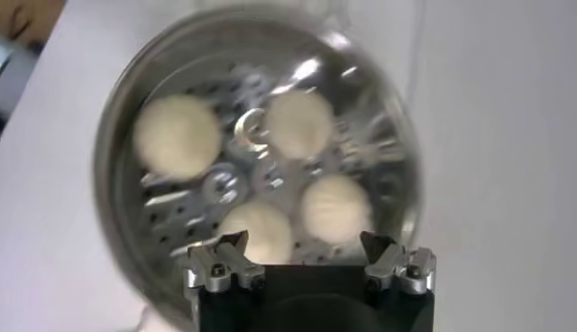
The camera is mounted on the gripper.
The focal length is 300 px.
[request] Which of the spot at pixel [78, 69] and the spot at pixel [474, 20] is at the front, depth-wise?
[reply] the spot at pixel [78, 69]
[request] Which of the spot at pixel [482, 75] and the spot at pixel [92, 116] is at the front, depth-wise?
[reply] the spot at pixel [92, 116]
[request] From where this photo was taken, how far away is the spot at pixel [536, 313]?
[reply] 59.8 cm
[request] How far does the spot at pixel [517, 227] sit from the spot at pixel [482, 75]?
[reply] 32.5 cm
[request] How far do you reckon the spot at pixel [78, 69] is from the spot at pixel [536, 313]?
[reply] 90.8 cm
